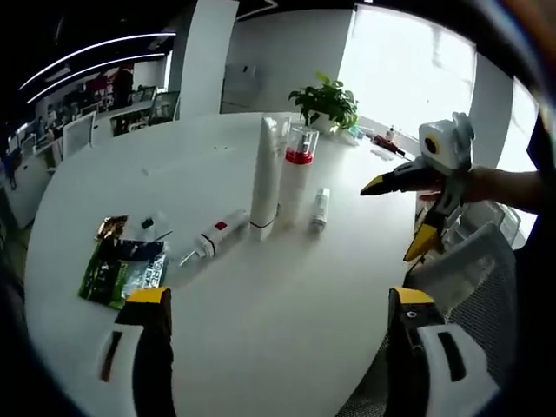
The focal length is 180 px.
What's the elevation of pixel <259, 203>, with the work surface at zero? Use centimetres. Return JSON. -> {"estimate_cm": 7.2}
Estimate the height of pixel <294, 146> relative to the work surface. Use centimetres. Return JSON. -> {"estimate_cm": 13.7}
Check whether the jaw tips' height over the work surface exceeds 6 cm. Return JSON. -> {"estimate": true}
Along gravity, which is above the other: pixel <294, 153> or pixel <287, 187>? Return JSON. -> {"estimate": "pixel <294, 153>"}
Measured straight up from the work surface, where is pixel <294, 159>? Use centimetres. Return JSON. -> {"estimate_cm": 12.1}
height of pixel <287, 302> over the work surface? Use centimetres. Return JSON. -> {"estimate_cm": 0.0}
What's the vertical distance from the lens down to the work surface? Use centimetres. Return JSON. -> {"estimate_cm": 21.4}
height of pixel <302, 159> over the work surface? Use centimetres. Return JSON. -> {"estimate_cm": 12.3}
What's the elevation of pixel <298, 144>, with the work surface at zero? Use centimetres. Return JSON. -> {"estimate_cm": 14.1}
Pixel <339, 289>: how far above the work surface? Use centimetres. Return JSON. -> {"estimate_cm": 0.0}
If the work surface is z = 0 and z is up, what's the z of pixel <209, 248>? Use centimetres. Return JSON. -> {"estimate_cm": 1.9}
